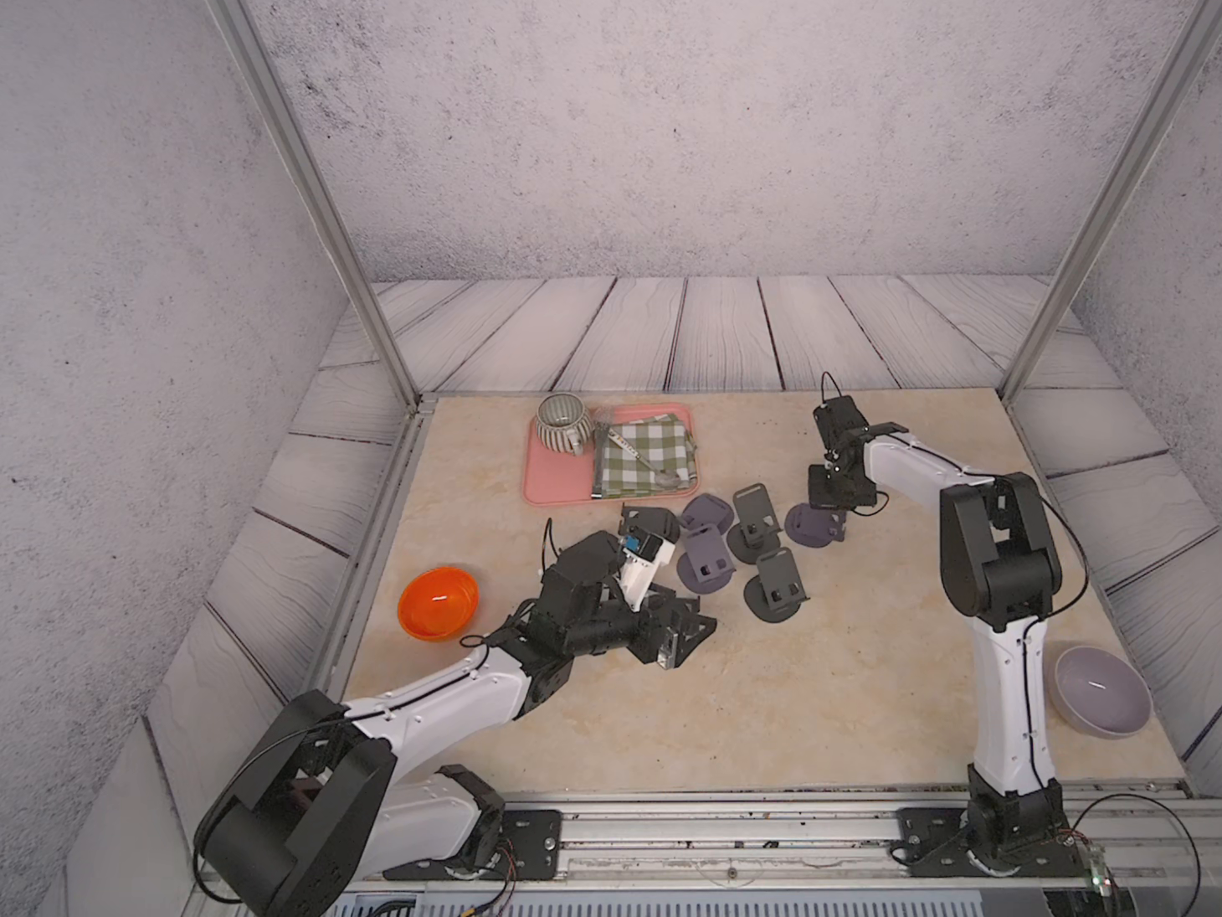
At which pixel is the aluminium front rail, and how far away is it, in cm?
(1190, 852), 74.2 cm
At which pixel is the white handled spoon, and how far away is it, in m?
(670, 479), 1.078 m
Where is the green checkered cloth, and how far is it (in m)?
(664, 442), 1.144 m
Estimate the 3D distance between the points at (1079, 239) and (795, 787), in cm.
93.3
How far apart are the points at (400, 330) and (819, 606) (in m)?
0.878
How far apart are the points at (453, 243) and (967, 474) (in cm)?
84.2
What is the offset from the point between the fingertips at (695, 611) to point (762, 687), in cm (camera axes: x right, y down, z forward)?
9.4, 11.9, 5.6
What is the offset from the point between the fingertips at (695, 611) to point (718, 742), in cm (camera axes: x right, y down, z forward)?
3.1, 17.4, 1.0
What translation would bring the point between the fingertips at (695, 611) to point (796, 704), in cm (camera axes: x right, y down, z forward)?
13.9, 13.7, 4.0
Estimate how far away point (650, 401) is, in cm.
123.5
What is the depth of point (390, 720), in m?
0.479
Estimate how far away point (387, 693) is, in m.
0.505
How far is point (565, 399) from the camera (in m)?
1.150
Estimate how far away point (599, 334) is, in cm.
117.3
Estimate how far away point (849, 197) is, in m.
0.977
